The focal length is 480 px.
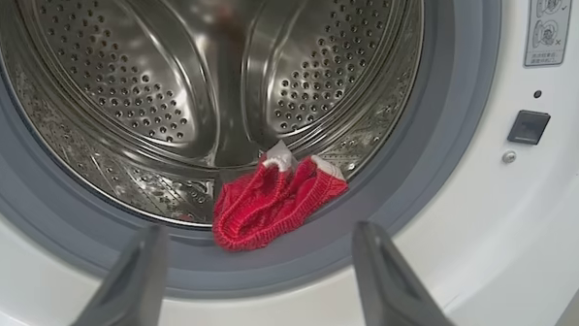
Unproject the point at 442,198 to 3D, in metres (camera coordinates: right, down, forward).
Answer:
(0.106, 0.025, 0.332)

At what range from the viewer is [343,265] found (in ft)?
1.144

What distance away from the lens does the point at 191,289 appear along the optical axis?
0.344 meters

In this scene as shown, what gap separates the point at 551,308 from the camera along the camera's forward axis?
377 mm

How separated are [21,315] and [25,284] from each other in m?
0.029

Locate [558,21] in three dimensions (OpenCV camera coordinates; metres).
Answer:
(0.155, -0.081, 0.276)

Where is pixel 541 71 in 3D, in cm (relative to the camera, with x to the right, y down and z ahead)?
(15.3, -5.5, 29.1)

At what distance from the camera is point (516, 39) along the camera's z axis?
0.915 ft

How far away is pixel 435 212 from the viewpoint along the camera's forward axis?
339 mm

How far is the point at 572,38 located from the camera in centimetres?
28.2

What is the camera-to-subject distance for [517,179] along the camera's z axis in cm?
33.0

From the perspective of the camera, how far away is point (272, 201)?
0.374 meters

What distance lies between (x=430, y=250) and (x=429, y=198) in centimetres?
5.1

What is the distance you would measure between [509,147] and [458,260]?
0.096 metres

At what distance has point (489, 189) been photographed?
0.332m
